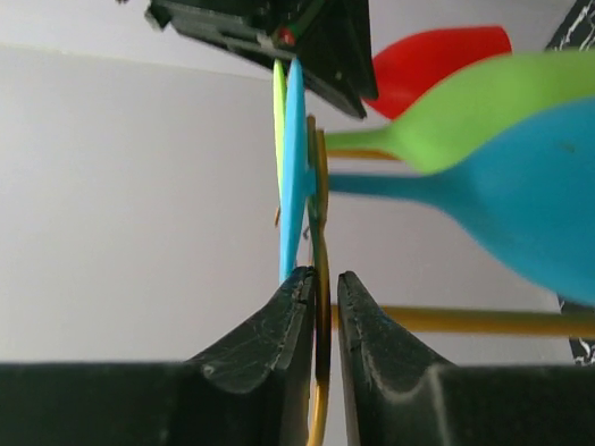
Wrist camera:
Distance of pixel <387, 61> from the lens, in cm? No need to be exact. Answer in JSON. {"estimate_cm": 34}
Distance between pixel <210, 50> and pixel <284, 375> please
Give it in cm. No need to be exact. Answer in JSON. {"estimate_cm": 63}
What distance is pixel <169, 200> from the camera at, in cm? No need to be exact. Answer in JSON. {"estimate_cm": 58}
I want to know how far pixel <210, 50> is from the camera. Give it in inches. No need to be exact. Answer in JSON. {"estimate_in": 25}
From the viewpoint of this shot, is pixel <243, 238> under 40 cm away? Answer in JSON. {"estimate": false}
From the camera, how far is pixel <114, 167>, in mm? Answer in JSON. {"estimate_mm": 590}
